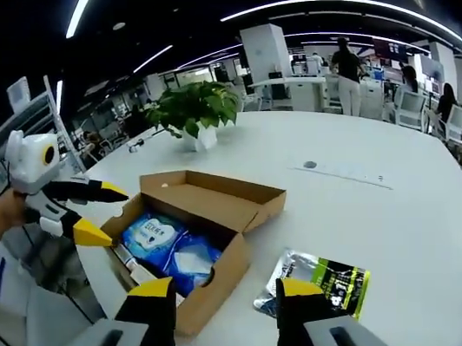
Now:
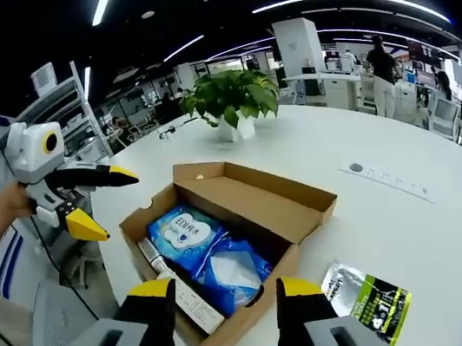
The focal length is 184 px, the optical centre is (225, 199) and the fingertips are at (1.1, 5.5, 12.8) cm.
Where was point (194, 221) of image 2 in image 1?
[160, 224]
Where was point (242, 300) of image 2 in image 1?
[199, 283]
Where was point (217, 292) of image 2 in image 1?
[180, 280]
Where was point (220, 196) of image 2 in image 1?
[181, 201]
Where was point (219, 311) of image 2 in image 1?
[182, 296]
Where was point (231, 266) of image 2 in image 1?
[191, 258]
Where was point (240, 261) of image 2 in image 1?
[198, 253]
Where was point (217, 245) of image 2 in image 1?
[180, 242]
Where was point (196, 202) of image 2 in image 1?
[161, 208]
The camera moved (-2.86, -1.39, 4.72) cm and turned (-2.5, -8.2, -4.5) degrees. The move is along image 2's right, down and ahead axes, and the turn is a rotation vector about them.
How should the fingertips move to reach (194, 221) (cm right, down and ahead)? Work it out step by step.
In image 1: (160, 224)
Lens distortion: too large to triangulate
Depth by eye ≈ 34.8 cm
Right of the camera = (x − centre x) × depth ÷ focal length = (194 − 225) × 34.8 ÷ 184 = -5.9 cm
Down from the camera = (y − centre y) × depth ÷ focal length = (221 − 199) × 34.8 ÷ 184 = 4.2 cm
From the fingertips = (right, down, depth) − fingertips = (-5.9, 4.2, 34.8) − (1.1, 5.5, 12.8) = (-7.0, -1.3, 22.0) cm
If I closed now, would that point be between the fingertips? no
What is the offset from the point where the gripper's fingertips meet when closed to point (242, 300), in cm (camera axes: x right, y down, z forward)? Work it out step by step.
In image 1: (199, 283)
Lens distortion: too large to triangulate
Depth by eye ≈ 18.8 cm
Right of the camera ≈ 2.0 cm
Down from the camera ≈ 11.6 cm
From the fingertips = (right, down, depth) − fingertips = (2.0, 11.6, 18.8) − (1.1, 5.5, 12.8) = (0.9, 6.1, 6.0) cm
If I closed now, would that point be between the fingertips? no
